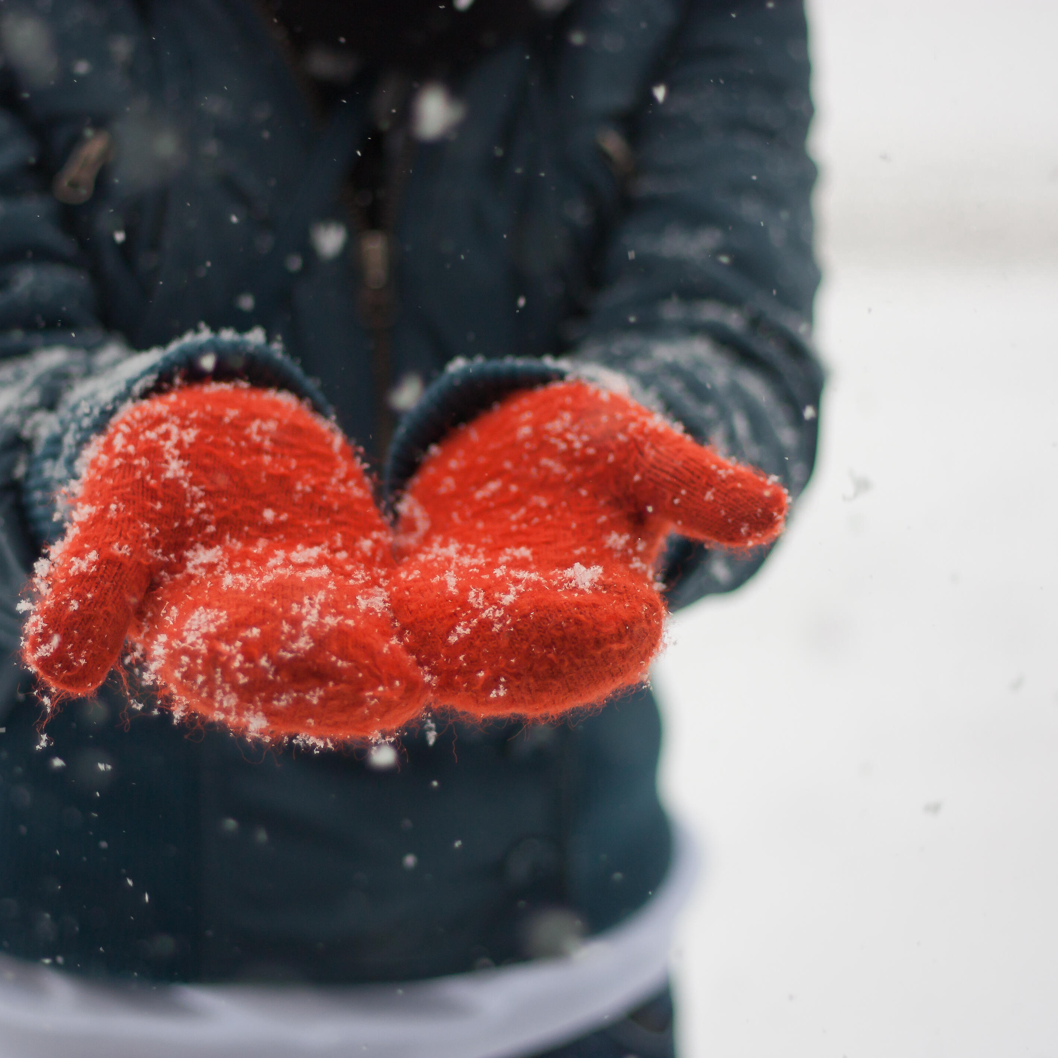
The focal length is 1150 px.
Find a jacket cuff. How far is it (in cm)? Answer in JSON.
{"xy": [138, 384], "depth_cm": 48.1}
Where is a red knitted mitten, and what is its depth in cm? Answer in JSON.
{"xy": [227, 571], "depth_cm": 43.5}
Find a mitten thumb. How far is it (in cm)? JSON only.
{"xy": [704, 490], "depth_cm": 46.4}
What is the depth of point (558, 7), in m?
0.629
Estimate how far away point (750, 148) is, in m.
0.647
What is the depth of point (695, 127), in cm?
64.9
